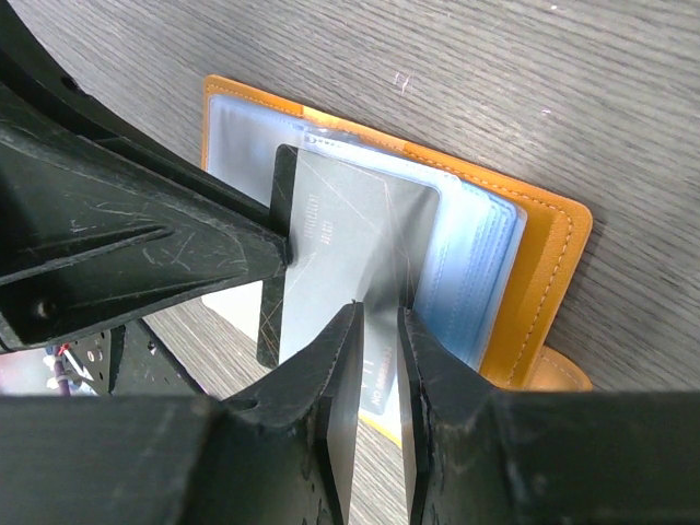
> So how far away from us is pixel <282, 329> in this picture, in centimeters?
17.9 centimeters
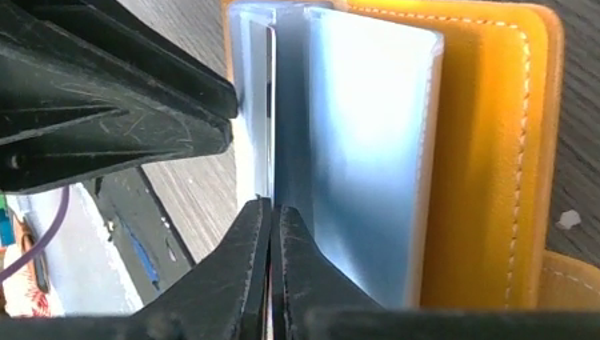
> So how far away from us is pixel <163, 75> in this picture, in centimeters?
18.8 centimeters
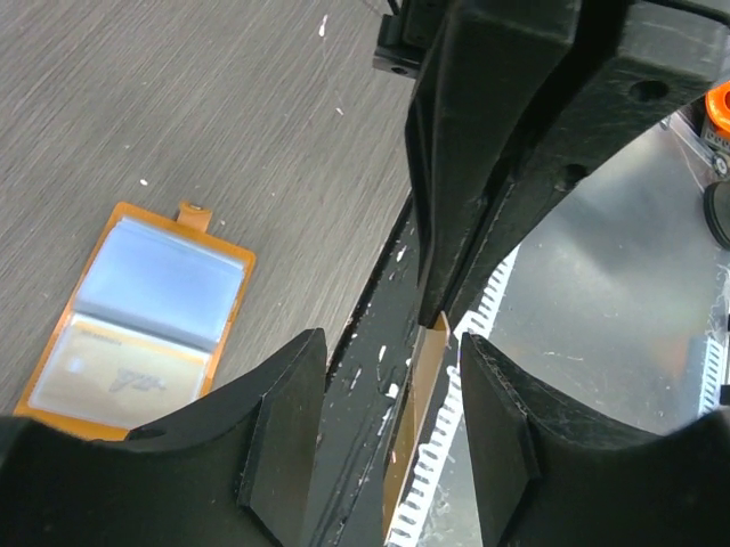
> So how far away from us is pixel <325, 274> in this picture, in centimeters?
42.3 centimeters
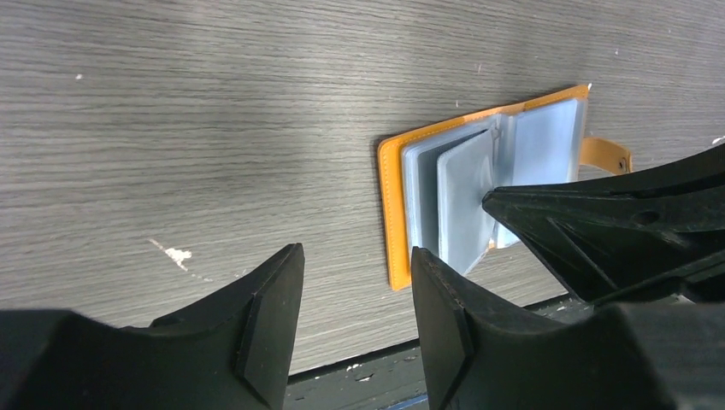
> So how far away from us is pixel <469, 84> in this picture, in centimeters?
20.8 centimeters
